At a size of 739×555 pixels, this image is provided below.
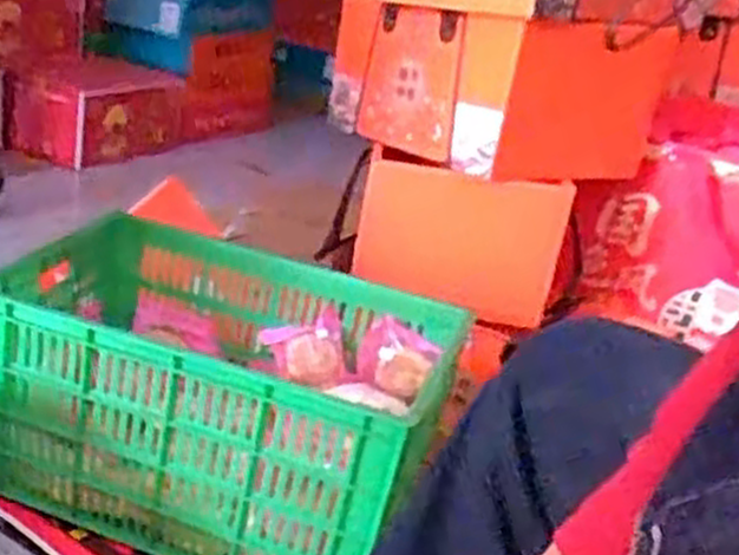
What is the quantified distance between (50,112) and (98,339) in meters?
1.734

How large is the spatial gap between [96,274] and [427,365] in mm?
446

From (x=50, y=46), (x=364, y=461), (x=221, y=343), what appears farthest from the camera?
(x=50, y=46)

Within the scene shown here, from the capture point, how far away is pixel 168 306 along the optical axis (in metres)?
1.272

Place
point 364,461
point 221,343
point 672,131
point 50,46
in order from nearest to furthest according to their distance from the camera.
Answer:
point 364,461 < point 221,343 < point 672,131 < point 50,46

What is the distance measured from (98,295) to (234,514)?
0.420 m

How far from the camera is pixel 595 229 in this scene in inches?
56.52

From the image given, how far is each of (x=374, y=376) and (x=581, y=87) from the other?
439 mm

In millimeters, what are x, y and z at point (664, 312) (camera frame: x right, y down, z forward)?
(403, 56, 1453)

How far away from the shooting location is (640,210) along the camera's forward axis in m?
1.456

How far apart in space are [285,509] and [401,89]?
2.226 ft

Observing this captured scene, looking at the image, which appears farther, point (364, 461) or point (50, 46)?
point (50, 46)

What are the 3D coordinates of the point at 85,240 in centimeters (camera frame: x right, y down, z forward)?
(-36.5, -5.1, 119.6)

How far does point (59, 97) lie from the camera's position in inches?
99.33

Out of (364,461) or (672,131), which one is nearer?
(364,461)

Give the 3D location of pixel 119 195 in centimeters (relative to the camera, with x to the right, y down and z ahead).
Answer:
(-76.6, -25.7, 287.9)

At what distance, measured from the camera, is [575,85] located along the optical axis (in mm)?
1285

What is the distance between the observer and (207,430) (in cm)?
95.8

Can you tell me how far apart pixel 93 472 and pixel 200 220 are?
1.358 meters

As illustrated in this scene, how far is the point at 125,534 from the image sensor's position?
1000 millimetres

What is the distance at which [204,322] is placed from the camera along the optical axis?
49.77 inches

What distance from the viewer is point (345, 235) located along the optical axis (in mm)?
1470

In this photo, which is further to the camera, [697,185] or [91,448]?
[697,185]
